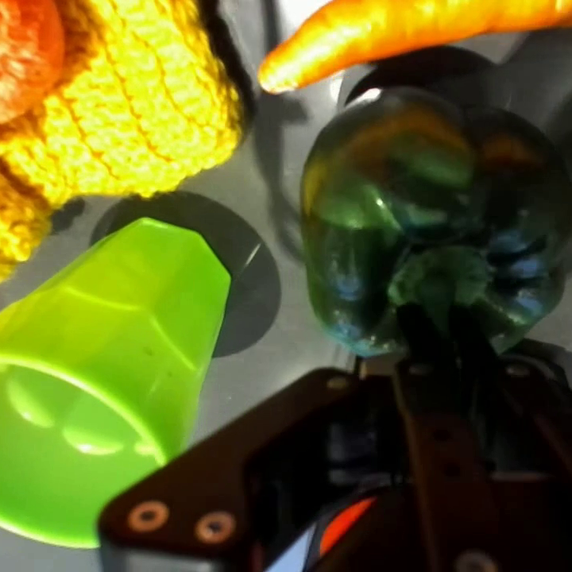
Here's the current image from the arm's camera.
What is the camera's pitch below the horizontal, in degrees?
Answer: 55
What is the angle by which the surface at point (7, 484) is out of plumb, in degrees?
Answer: 5
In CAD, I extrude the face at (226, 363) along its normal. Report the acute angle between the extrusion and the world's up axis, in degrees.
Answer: 0
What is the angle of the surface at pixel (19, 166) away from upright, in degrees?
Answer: 79
